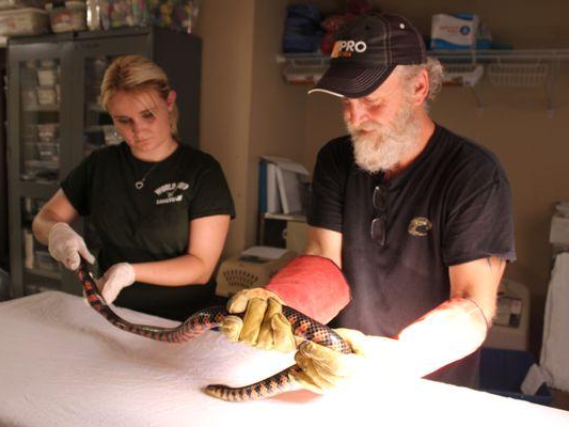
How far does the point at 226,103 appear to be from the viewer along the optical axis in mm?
3275

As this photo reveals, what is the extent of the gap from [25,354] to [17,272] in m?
3.03

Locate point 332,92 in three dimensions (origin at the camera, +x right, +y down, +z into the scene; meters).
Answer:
(0.11, -0.27, 1.22)

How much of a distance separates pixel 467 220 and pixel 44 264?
3407 mm

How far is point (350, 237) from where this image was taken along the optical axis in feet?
4.79

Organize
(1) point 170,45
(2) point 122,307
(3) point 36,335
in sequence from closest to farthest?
(3) point 36,335 → (2) point 122,307 → (1) point 170,45

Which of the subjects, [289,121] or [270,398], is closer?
[270,398]

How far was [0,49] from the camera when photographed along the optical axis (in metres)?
5.08

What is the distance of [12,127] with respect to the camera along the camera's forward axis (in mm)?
3796

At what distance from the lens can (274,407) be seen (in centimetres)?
103

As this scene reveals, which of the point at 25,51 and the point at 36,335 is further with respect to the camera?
the point at 25,51

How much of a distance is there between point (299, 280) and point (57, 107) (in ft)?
9.85

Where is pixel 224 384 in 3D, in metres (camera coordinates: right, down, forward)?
(-0.12, 0.36, 1.11)

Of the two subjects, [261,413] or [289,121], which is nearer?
[261,413]

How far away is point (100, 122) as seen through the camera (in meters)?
3.38

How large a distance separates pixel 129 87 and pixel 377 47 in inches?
35.0

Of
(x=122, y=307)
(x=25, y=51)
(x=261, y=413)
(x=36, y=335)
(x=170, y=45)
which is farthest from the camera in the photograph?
(x=25, y=51)

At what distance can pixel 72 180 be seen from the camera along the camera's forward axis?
1925mm

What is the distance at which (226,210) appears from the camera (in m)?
1.81

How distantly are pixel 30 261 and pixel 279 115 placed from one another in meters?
2.11

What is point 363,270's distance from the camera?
4.76 feet

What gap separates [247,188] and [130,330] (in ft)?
6.70

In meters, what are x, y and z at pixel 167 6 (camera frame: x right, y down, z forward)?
(-0.67, -1.18, 3.05)
